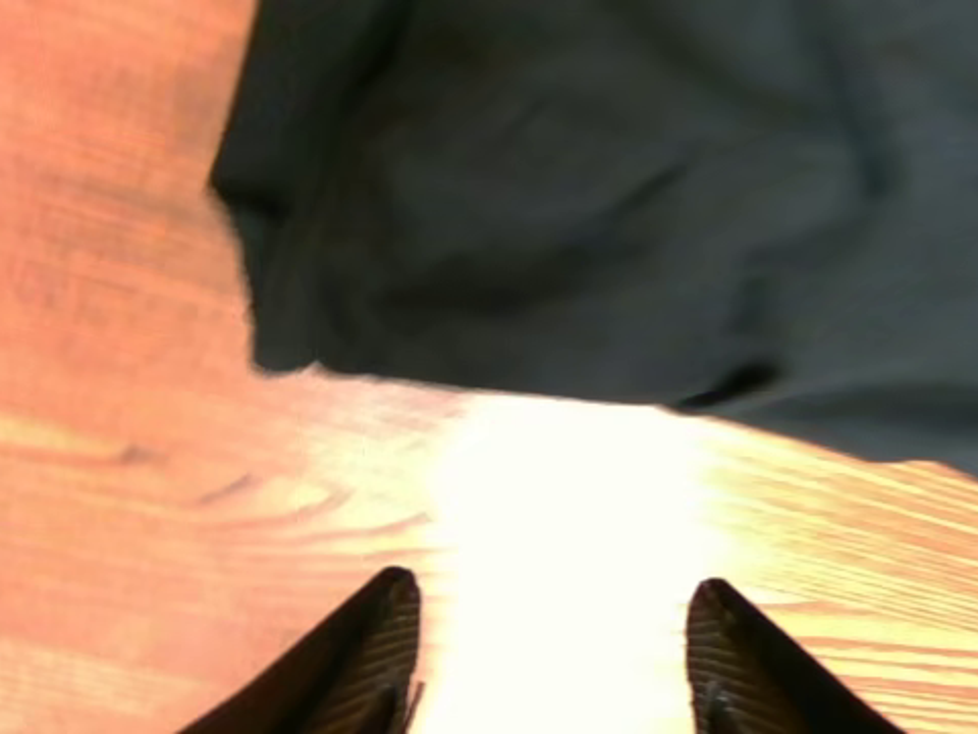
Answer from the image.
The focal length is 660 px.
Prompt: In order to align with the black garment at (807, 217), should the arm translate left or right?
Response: right

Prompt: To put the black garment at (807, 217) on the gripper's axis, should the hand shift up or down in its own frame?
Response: up

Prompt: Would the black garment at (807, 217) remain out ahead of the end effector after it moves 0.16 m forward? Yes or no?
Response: no

